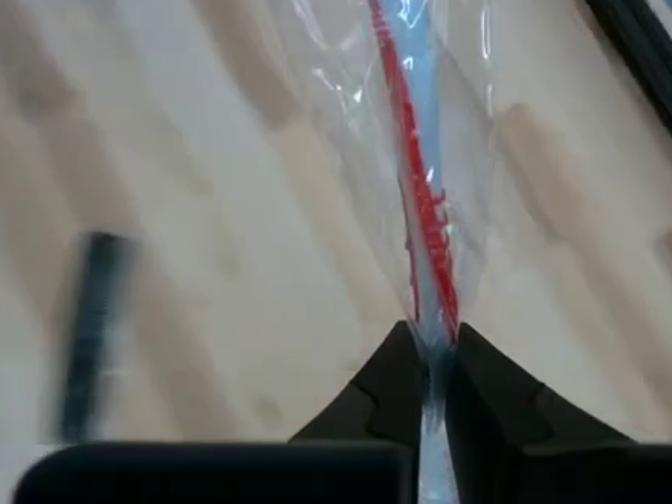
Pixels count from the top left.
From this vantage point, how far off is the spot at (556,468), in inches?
1.8in.

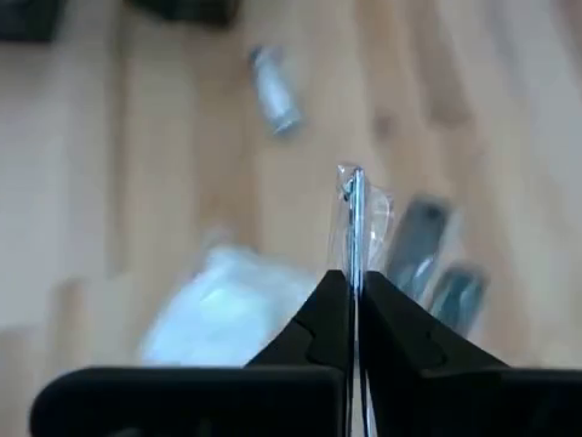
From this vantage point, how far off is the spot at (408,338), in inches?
2.6in.

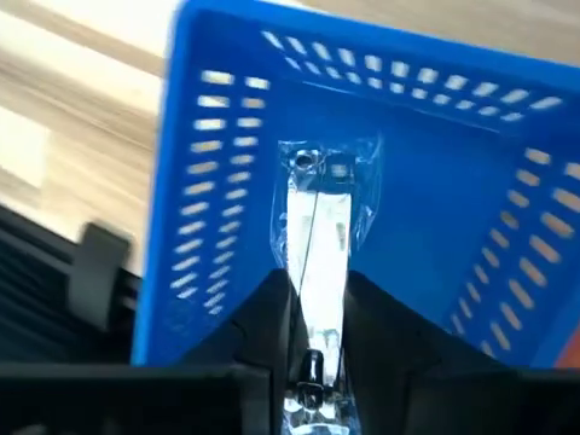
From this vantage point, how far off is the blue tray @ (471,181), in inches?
5.5in.

